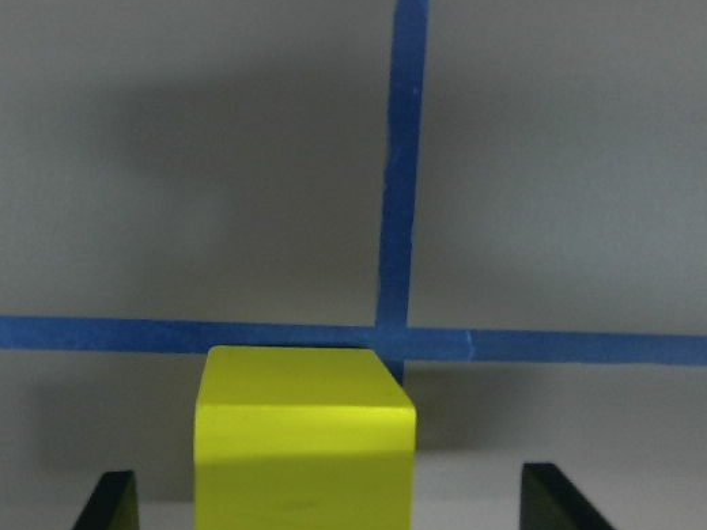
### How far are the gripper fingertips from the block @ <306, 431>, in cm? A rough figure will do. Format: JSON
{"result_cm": 3}

